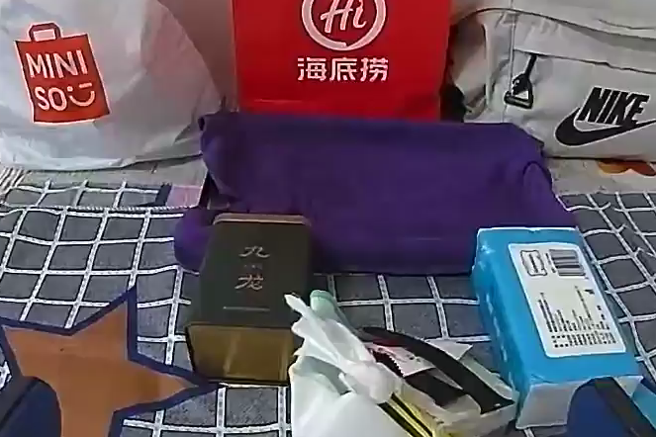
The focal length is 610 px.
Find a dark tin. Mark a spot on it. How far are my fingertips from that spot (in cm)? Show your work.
Where the fingertips would meet: pixel (315, 367), depth: about 13.1 cm
Dark tin: pixel (249, 304), depth: about 40.2 cm
Forward = object depth - fingertip depth = 40.2 - 13.1 = 27.1 cm
Right of the fingertips: about -4.4 cm
Down from the fingertips: about 2.9 cm
Straight-line distance = sqrt(forward^2 + right^2 + down^2) = sqrt(27.1^2 + (-4.4)^2 + 2.9^2) = 27.6 cm
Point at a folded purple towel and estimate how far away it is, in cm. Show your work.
Position in the image: (376, 185)
Opposite edges: (203, 190), (561, 201)
Span in the image = sqrt((561 - 203)^2 + (201 - 190)^2) = 358 px
Real span: about 34.6 cm
Distance from the camera = focal length * real span / span in the image = 610 * 34.6 / 358 = 59.0 cm
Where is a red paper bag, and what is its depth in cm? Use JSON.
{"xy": [341, 7], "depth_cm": 59.7}
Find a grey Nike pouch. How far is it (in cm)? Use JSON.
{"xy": [599, 86], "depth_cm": 63.2}
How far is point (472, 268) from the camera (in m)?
0.505
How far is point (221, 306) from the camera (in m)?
0.401
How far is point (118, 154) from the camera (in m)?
0.611
